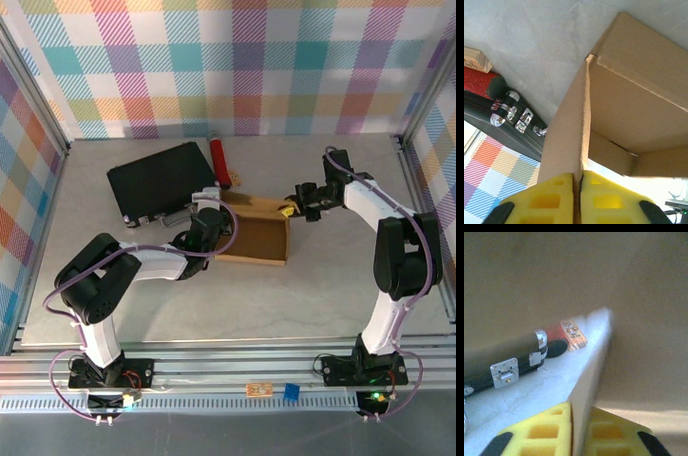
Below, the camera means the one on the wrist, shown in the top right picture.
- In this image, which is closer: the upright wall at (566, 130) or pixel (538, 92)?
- the upright wall at (566, 130)
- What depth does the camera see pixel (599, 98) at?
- about 19.7 centimeters
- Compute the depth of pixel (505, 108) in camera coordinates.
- about 28.1 centimeters
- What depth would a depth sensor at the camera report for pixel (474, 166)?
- about 76.0 centimeters
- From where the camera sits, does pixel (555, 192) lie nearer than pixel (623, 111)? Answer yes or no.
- yes
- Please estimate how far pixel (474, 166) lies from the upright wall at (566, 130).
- about 79.1 centimeters
